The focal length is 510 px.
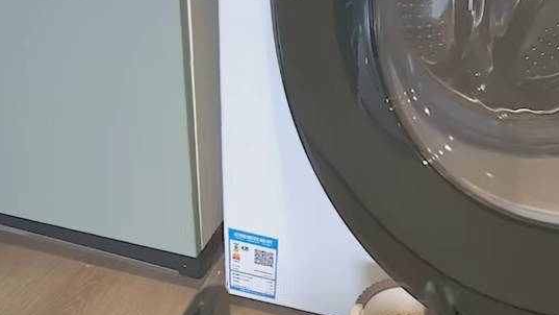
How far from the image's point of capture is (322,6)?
0.445 m

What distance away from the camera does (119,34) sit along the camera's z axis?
1.814 ft

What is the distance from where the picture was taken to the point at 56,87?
2.008 feet

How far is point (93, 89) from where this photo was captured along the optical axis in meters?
0.598

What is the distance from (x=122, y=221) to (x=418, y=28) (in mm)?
452

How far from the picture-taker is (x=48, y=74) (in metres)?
0.606

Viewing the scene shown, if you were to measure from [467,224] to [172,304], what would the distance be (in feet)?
1.605

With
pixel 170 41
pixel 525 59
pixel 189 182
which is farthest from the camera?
pixel 189 182

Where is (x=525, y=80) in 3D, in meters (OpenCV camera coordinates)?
(0.229, -0.071, 0.468)

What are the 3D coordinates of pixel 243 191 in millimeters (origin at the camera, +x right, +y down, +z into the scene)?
(-43, 42, 608)

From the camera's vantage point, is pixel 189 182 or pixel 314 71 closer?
pixel 314 71

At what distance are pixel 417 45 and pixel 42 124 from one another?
1.482ft

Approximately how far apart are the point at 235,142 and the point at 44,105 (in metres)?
0.237

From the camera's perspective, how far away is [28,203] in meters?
0.731

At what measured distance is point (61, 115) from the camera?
0.631 metres

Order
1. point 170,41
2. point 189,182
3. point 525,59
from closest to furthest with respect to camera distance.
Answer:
point 525,59, point 170,41, point 189,182

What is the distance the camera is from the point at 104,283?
2.537 ft

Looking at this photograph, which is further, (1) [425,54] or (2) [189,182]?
(2) [189,182]

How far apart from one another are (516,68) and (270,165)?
0.271m

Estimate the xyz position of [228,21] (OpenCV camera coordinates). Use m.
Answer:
(-0.048, -0.129, 0.517)

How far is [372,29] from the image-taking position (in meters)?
0.467

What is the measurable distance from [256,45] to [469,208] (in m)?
0.257

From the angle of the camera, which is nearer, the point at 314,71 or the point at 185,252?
the point at 314,71
